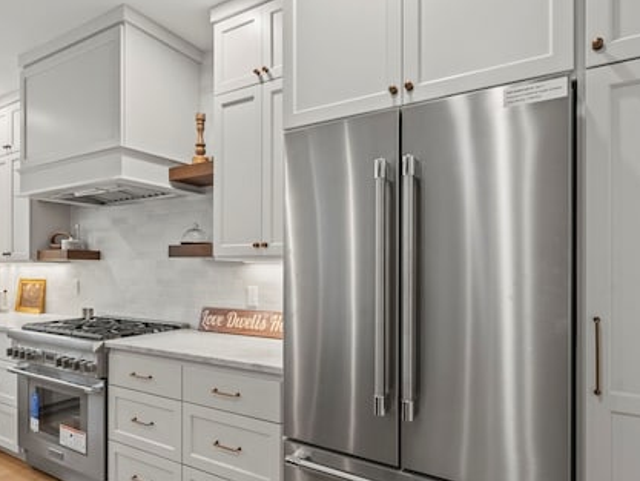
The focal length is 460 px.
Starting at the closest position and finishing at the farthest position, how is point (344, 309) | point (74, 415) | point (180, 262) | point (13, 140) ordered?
point (344, 309) < point (74, 415) < point (180, 262) < point (13, 140)

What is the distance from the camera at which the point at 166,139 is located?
2.71m

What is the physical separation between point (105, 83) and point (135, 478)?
2.14 metres

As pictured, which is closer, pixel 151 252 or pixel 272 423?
pixel 272 423

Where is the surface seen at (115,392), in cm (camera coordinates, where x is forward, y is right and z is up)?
(229, -107, -80)

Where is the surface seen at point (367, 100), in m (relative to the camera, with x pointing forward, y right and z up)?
(1.58, 0.15, 0.46)

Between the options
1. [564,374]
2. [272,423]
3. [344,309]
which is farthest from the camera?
[272,423]

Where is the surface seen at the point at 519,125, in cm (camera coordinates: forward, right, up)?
(131, 54, 31)

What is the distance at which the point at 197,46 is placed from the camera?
2.93 meters

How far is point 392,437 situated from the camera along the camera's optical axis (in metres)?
1.43

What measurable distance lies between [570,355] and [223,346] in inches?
60.7

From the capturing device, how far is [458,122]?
139cm

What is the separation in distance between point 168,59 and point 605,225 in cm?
247

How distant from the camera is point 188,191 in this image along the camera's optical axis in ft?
9.17

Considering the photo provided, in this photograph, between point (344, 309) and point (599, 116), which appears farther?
point (344, 309)

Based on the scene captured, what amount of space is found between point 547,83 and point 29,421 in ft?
10.4

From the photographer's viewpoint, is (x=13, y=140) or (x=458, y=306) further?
(x=13, y=140)

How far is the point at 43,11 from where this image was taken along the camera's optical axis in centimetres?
251

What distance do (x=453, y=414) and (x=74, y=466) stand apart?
2.21m

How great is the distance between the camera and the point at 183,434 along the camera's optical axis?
2038 millimetres

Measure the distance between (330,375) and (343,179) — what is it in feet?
2.20

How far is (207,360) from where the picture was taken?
1971mm

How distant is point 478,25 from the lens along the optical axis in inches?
55.7
